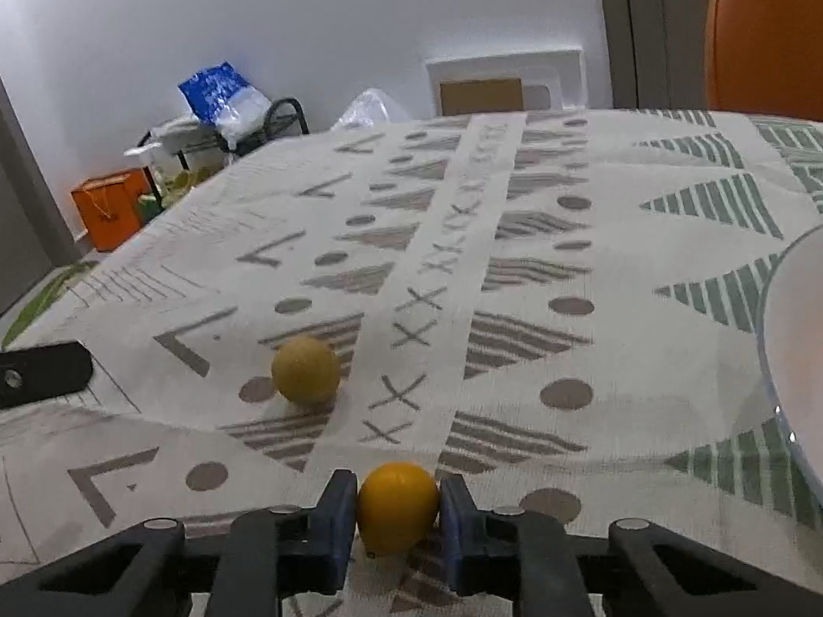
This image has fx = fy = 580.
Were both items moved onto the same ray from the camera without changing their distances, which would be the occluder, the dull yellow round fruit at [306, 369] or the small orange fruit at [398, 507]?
the small orange fruit
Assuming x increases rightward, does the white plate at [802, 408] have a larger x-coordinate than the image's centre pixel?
yes
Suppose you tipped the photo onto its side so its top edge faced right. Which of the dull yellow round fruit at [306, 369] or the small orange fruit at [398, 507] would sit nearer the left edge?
the small orange fruit
